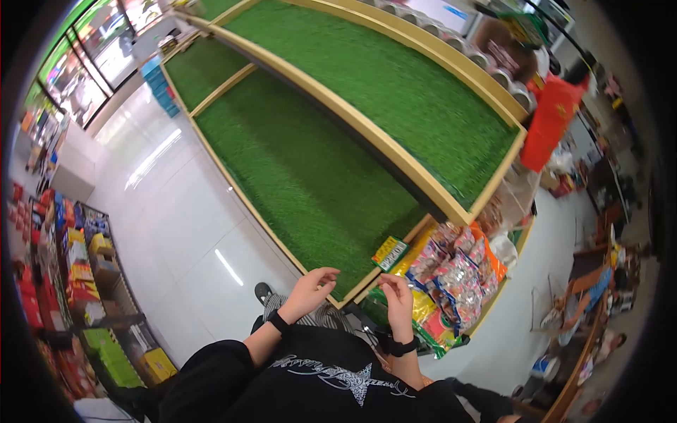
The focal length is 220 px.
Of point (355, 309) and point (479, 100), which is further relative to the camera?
point (355, 309)

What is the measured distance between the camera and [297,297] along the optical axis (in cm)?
37.6

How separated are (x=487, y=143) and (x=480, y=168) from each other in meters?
0.075

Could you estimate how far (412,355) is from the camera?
1.084ft

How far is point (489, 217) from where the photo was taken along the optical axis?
66.1 cm

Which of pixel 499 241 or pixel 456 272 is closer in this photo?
pixel 456 272

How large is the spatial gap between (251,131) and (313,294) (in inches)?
31.75

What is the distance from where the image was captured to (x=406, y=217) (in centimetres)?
77.7

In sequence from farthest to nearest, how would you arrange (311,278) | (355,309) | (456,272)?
(355,309) > (456,272) > (311,278)

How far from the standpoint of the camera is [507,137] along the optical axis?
0.393 m

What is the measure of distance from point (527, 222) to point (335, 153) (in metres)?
1.127

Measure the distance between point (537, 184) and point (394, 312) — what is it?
104.6cm

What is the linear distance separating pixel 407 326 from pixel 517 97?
698mm

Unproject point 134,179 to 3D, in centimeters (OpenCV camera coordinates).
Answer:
(-442.1, -59.7, 312.6)

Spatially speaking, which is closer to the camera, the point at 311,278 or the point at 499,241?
the point at 311,278

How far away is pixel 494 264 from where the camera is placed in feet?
2.111

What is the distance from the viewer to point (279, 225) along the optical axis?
798 millimetres

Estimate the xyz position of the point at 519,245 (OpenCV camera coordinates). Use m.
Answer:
(1.004, 0.212, 0.853)

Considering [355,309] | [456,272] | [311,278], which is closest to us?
[311,278]

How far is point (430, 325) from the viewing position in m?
0.559

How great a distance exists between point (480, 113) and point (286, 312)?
2.088 ft

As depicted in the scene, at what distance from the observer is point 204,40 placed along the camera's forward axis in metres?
1.164

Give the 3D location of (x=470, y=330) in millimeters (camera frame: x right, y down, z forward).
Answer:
(552, 508, 658)
